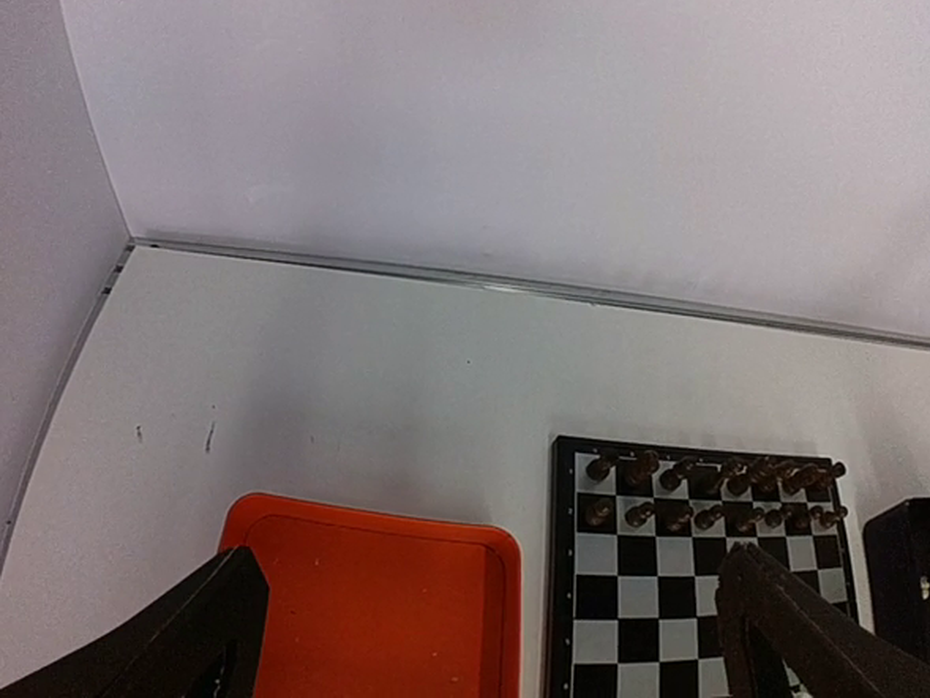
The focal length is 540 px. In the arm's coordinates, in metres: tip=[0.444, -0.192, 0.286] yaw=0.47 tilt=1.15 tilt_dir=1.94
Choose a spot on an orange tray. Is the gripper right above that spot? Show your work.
Orange tray: at (387, 604)
Going straight down, the gripper lands at: (397, 654)
Error right in the picture ≈ -0.008 m
Error up in the picture ≈ 0.034 m
Picture right, in the arm's axes = (cos(yaw), sin(yaw)) = (cos(0.47), sin(0.47)) = (0.892, 0.453)
Picture up, in the arm's axes = (-sin(yaw), cos(yaw)) = (-0.453, 0.892)
Move = error right * picture right + error up * picture up = -0.008 * (0.892, 0.453) + 0.034 * (-0.453, 0.892) = (-0.023, 0.027) m
Target = tip + move = (0.444, -0.192) + (-0.023, 0.027) = (0.421, -0.165) m
Distance to move = sqrt((-0.023)^2 + 0.027^2) = 0.035 m
Lined up (within 0.02 m)? 0.035 >= 0.02, so no
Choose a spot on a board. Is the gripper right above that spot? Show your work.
Board: at (633, 634)
Going straight down, the gripper lands at: (397, 654)
Error right in the picture ≈ 0.160 m
Error up in the picture ≈ 0.013 m
Picture right, in the arm's axes = (cos(yaw), sin(yaw)) = (cos(0.47), sin(0.47)) = (0.892, 0.453)
Picture up, in the arm's axes = (-sin(yaw), cos(yaw)) = (-0.453, 0.892)
Move = error right * picture right + error up * picture up = 0.160 * (0.892, 0.453) + 0.013 * (-0.453, 0.892) = (0.137, 0.084) m
Target = tip + move = (0.444, -0.192) + (0.137, 0.084) = (0.581, -0.108) m
Distance to move = sqrt(0.137^2 + 0.084^2) = 0.161 m
Lined up (within 0.02 m)? 0.161 >= 0.02, so no
